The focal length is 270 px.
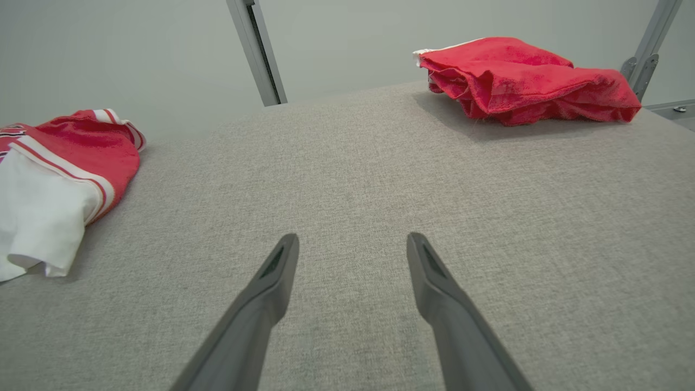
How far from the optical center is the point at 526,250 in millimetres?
152

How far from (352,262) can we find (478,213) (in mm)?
89

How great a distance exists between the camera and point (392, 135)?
0.257 metres

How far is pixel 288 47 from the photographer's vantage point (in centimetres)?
63.2

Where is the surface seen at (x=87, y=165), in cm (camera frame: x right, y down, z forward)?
(-23.2, -4.5, 23.1)

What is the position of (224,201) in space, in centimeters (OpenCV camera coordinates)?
(-9.8, -1.2, 21.3)

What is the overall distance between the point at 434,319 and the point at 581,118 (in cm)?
28.3

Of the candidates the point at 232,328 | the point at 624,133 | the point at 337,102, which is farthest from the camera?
the point at 337,102

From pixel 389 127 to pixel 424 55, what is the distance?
93 millimetres

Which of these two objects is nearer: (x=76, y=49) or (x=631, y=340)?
(x=631, y=340)

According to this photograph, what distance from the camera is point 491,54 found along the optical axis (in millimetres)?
268

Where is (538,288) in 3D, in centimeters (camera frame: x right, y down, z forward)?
(9.8, 3.7, 13.6)

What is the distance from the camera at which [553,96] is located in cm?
19.9

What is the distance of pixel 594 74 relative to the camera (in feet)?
0.626

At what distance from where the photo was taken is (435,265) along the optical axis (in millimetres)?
87

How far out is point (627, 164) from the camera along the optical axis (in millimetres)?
194

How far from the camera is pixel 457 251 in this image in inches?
6.13

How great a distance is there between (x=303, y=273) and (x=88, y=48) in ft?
2.766

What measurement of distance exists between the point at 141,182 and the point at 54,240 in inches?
3.49

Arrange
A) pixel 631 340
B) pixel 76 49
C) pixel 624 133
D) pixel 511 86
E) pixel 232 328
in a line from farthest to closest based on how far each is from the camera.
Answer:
pixel 76 49 > pixel 624 133 > pixel 511 86 > pixel 631 340 > pixel 232 328

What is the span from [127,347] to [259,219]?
103mm

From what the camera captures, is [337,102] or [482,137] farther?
[337,102]

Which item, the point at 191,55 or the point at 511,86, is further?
the point at 191,55
